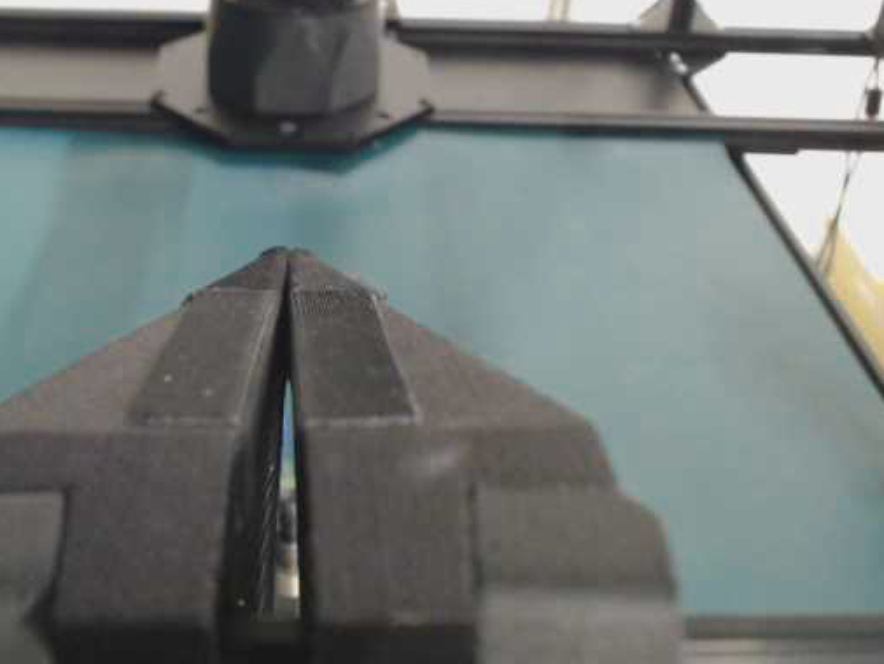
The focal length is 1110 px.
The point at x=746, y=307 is 0.00 m above the work surface.
